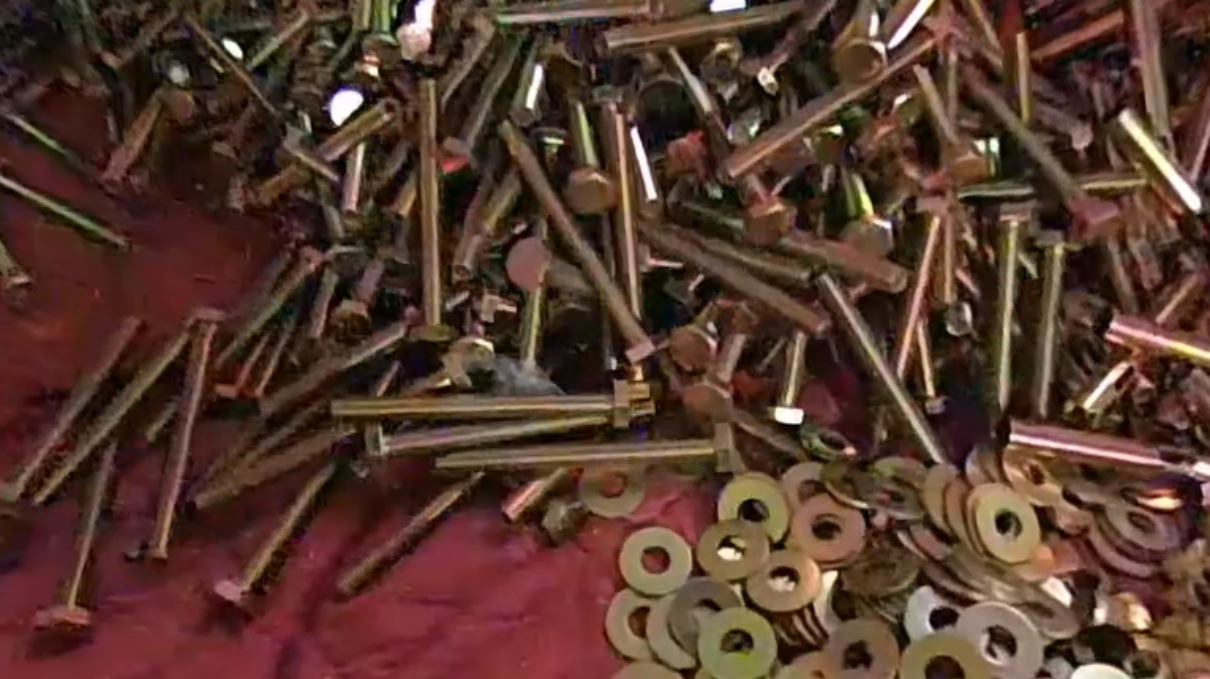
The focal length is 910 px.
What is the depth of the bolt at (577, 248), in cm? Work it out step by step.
Edge pixels: (502, 123), (642, 349)
Real size ≈ 9.9 cm
Size in pixels = sqrt((642 - 502)^2 + (349 - 123)^2) = 266 px
Depth = focal length * real size / size in pixels = 910 * 9.9 / 266 = 33.9 cm
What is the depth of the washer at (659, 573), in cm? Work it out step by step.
Edge pixels: (617, 560), (693, 560)
Real size ≈ 2.6 cm
Size in pixels = 693 - 617 = 76 px
Depth = focal length * real size / size in pixels = 910 * 2.6 / 76 = 31.1 cm
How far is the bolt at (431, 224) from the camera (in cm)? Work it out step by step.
Edge pixels: (431, 78), (434, 340)
Real size ≈ 10.2 cm
Size in pixels = sqrt((434 - 431)^2 + (340 - 78)^2) = 262 px
Depth = focal length * real size / size in pixels = 910 * 10.2 / 262 = 35.4 cm
